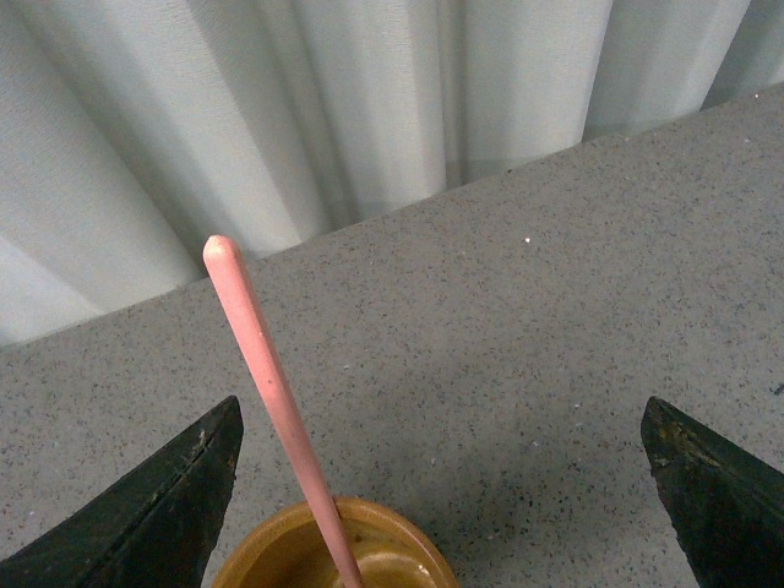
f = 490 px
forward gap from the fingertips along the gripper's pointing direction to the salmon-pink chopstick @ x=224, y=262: 3 centimeters
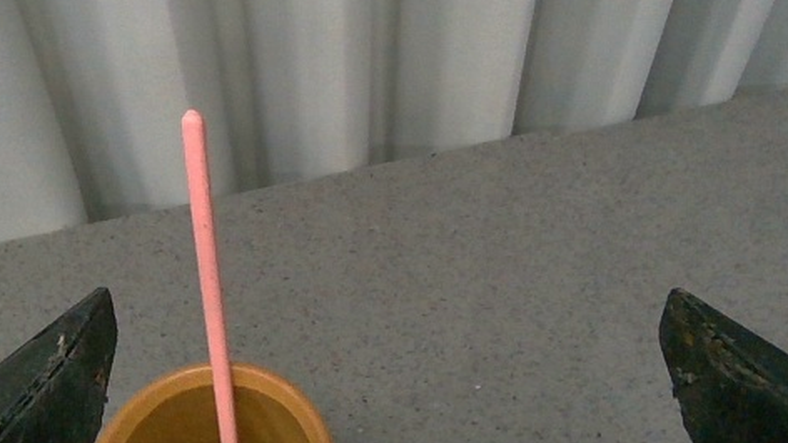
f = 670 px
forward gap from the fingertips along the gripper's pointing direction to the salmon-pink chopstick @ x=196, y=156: 12 centimeters
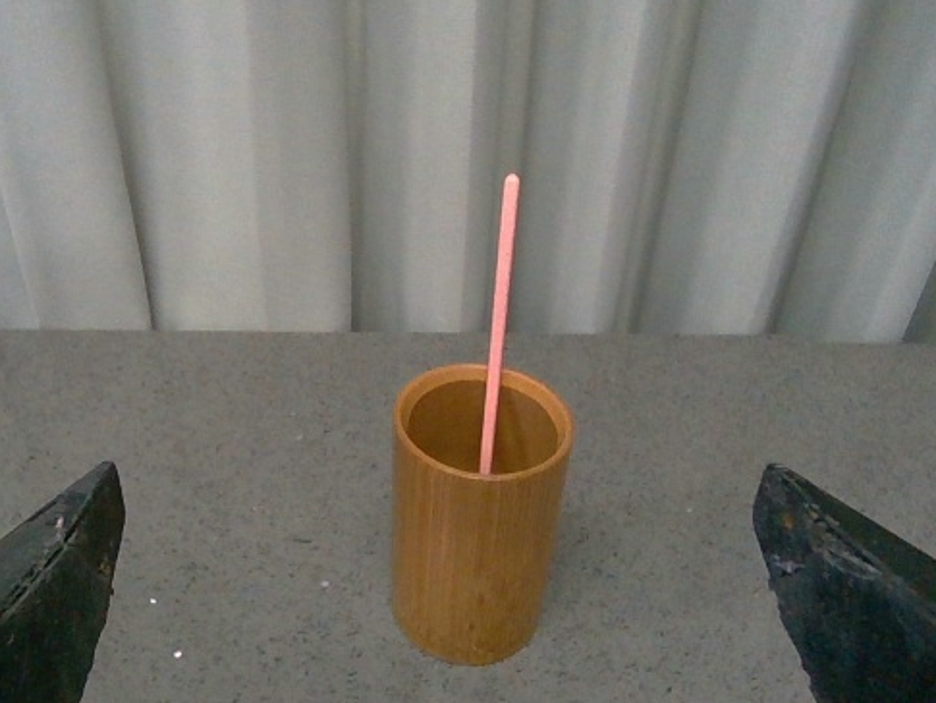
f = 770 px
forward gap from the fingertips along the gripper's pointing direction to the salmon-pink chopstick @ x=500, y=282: 26 centimeters
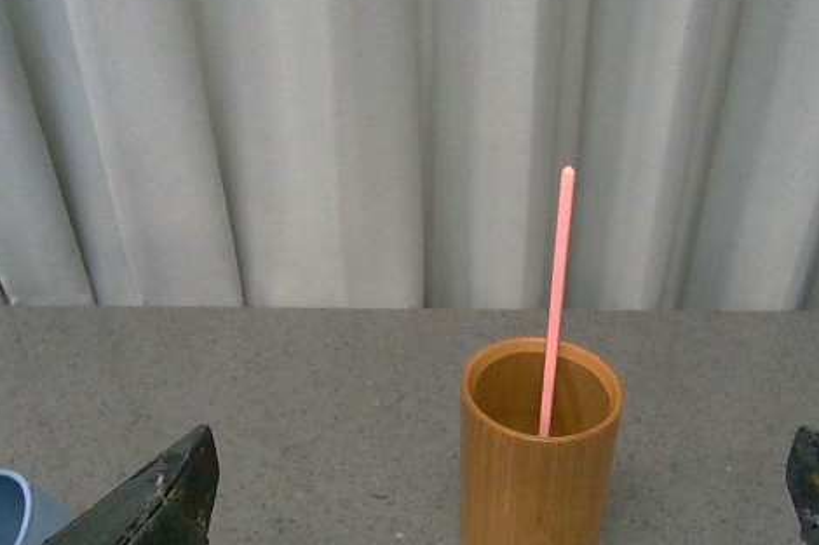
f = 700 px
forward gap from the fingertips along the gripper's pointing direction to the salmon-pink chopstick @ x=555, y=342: 24 centimeters
